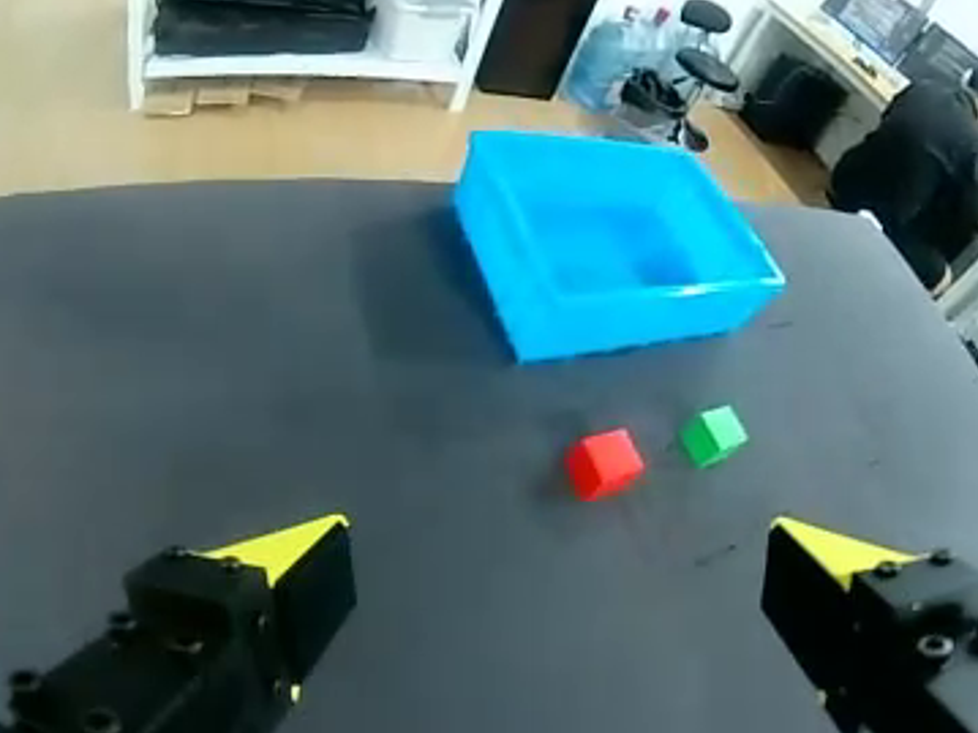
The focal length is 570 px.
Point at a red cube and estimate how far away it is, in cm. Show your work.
Pixel: (606, 459)
Edge pixels: (569, 475), (639, 452)
Apparent span = √((639 − 569)² + (475 − 452)²) = 74 px
Physical span ≈ 4.3 cm
Depth = focal length × physical span ÷ apparent span = 570 × 4.3 ÷ 74 = 33.1 cm
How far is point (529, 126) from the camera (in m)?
2.002
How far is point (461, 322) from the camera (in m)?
0.381
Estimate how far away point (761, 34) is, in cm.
251.5
